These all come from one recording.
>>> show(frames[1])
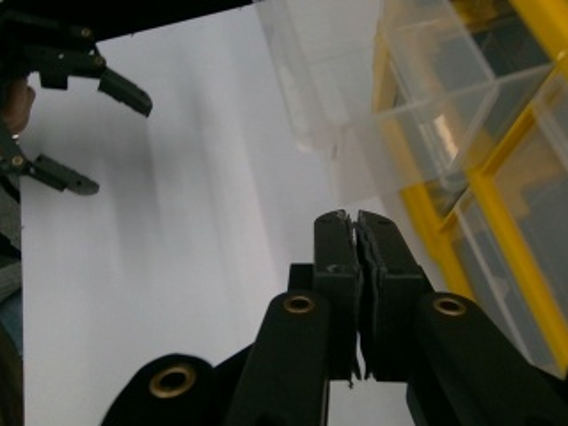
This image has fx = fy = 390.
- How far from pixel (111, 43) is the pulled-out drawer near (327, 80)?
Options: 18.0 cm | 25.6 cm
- 25.6 cm
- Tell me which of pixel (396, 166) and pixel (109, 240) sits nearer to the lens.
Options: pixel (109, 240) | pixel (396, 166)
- pixel (396, 166)
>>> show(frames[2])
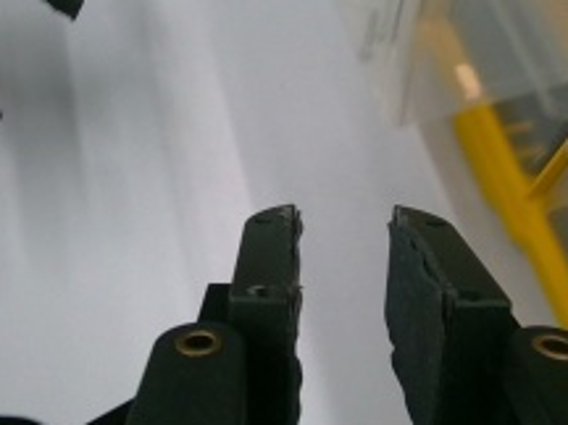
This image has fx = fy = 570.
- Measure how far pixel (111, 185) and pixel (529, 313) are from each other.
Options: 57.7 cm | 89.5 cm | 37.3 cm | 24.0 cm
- 24.0 cm
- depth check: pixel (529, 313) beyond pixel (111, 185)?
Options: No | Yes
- No
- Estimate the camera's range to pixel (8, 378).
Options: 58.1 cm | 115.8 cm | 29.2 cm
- 29.2 cm
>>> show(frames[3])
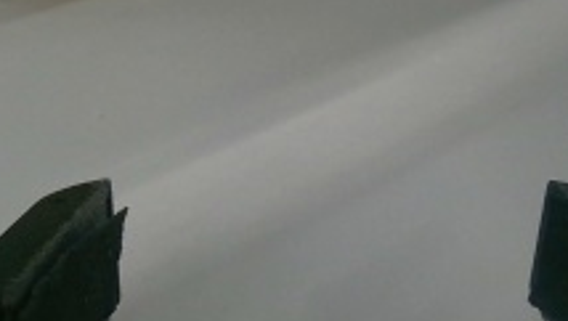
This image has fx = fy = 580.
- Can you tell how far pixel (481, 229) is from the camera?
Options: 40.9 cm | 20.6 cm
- 20.6 cm
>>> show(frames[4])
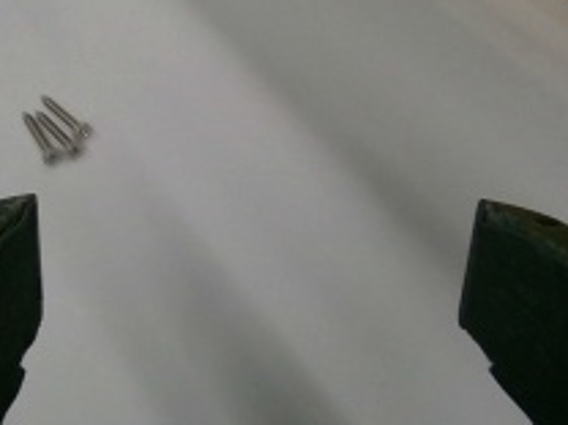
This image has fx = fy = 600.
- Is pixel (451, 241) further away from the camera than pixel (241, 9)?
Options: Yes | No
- No
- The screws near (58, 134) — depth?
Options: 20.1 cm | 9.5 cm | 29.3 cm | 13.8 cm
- 20.1 cm
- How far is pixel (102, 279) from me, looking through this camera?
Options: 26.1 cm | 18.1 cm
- 18.1 cm
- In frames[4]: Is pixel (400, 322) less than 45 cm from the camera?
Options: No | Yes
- Yes
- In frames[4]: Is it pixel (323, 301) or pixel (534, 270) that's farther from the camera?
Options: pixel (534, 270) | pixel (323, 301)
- pixel (323, 301)
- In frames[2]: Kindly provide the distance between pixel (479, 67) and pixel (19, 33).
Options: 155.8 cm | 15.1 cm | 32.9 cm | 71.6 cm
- 32.9 cm
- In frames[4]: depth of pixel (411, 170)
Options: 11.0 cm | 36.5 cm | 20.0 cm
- 20.0 cm
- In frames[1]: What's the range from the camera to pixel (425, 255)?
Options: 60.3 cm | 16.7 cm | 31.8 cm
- 31.8 cm
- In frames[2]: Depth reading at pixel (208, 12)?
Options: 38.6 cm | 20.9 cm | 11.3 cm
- 38.6 cm
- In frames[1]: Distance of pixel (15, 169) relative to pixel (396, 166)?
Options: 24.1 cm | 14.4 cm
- 24.1 cm
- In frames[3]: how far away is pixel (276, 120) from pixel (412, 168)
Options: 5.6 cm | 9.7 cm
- 5.6 cm
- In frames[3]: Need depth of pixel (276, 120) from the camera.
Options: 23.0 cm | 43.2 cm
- 23.0 cm
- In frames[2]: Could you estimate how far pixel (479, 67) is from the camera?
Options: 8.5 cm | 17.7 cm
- 17.7 cm
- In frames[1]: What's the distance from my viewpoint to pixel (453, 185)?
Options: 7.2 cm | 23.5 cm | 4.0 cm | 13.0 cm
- 23.5 cm
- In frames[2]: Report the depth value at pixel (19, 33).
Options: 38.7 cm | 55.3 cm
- 38.7 cm
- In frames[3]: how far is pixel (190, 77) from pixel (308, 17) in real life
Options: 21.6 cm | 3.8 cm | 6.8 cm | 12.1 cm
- 6.8 cm
